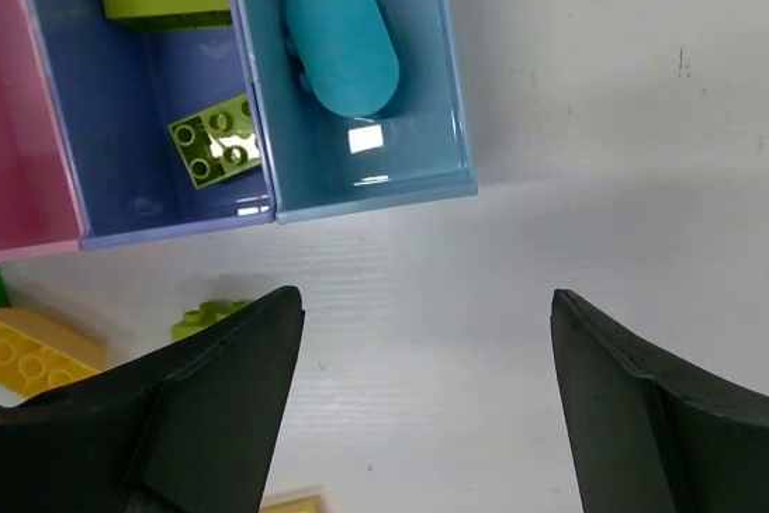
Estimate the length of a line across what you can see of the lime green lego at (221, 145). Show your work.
True size ~ 3.0 cm
Edges: (206, 109), (233, 174)
Size in the image = sqrt((233 - 206)**2 + (174 - 109)**2) = 70 px
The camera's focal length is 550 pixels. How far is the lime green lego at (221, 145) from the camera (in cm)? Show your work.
Depth = focal length * true size / size in the image = 550 * 3.0 / 70 = 23.6 cm
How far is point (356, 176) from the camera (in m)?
0.267
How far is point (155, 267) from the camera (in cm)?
27.9
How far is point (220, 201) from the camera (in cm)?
27.0
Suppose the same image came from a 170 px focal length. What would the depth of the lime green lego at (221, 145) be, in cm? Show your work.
Depth = focal length * true size / size in the image = 170 * 3.0 / 70 = 7.3 cm
